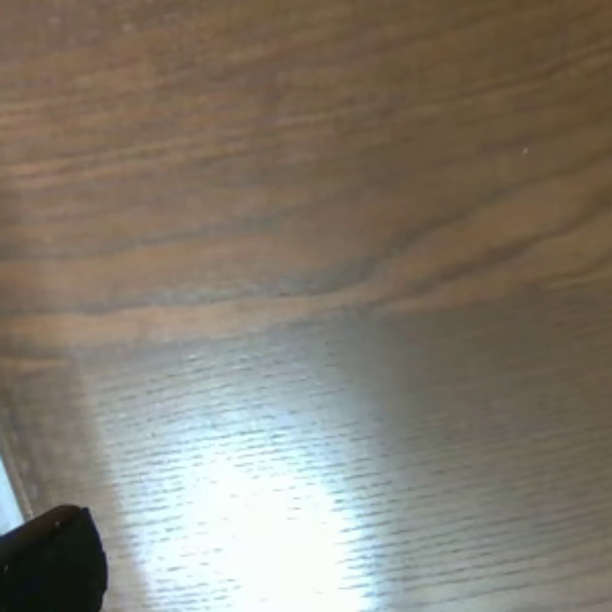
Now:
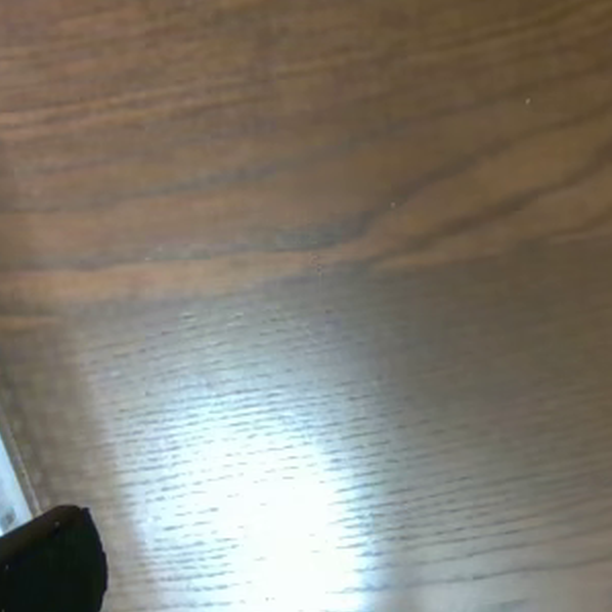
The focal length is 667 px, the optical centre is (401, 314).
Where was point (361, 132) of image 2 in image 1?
[364, 180]
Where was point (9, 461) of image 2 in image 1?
[15, 502]
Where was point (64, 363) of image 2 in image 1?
[72, 405]
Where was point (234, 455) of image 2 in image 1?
[238, 495]
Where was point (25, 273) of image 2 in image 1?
[36, 317]
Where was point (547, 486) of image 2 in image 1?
[548, 526]
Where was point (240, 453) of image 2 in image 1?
[244, 493]
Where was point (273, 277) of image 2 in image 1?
[278, 320]
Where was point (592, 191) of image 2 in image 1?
[589, 236]
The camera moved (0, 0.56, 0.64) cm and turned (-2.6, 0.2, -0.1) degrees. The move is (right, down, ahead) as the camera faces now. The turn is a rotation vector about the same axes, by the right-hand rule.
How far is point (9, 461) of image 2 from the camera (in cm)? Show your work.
In image 1: (15, 502)
Lens distortion: small
With the camera's turn undone = (15, 502) rotated by (2.6, -0.2, 0.1) degrees = (16, 469)
Shift in y = 469 − 461 = 8 px, too small to triangulate
Depth ≈ 30.5 cm
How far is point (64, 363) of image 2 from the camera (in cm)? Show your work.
In image 1: (72, 405)
Lens distortion: small
With the camera's turn undone = (72, 405) rotated by (2.6, -0.2, 0.1) degrees = (71, 374)
Shift in y = 374 − 363 = 11 px
Pixels from centre = 374 − 314 = 60 px
Depth = (focal length × move down − pixels from centre × move ahead) / shift = (667 × 0.56 − 60 × 0.64) / 11 = (373.52 − 38.4) / 11 = 335.12 / 11 = 30.5 cm
